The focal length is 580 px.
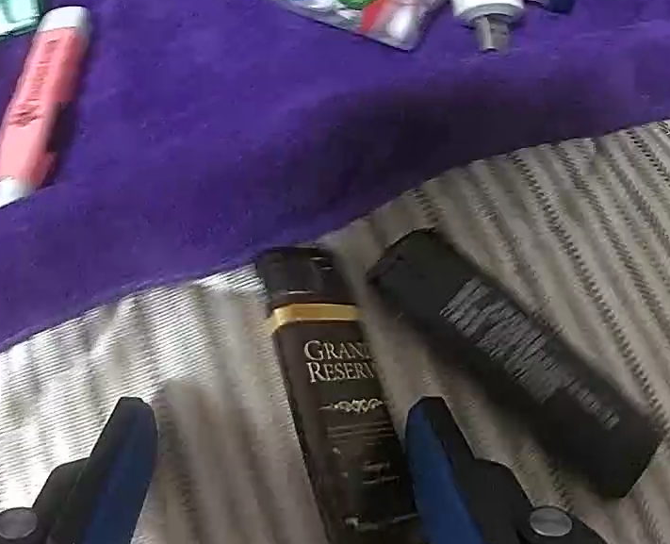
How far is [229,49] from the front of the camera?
0.17 m

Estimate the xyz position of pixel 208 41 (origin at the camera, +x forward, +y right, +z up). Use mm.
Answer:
(173, -40, 74)

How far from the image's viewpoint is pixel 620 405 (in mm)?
116

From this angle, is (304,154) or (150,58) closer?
(304,154)

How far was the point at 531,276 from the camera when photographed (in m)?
0.14

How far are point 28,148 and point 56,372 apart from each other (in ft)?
0.20

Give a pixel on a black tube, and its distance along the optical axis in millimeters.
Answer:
[514, 363], 120 millimeters

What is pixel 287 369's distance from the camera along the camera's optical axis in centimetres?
12.1

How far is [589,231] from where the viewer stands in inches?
5.82

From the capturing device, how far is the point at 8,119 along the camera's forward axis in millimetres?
145

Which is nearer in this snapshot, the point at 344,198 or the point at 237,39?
the point at 344,198

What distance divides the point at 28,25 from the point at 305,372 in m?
0.16

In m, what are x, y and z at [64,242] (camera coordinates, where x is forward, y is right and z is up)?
(0.112, -0.057, 0.006)

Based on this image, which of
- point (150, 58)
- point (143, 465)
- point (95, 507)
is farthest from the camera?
point (150, 58)

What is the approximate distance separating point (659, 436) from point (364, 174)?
9.2cm

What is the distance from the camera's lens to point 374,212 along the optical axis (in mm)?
148

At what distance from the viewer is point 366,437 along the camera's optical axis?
0.11 metres

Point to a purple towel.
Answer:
(193, 136)

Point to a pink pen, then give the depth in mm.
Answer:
[39,104], 146 mm

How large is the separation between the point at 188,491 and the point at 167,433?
0.01 m
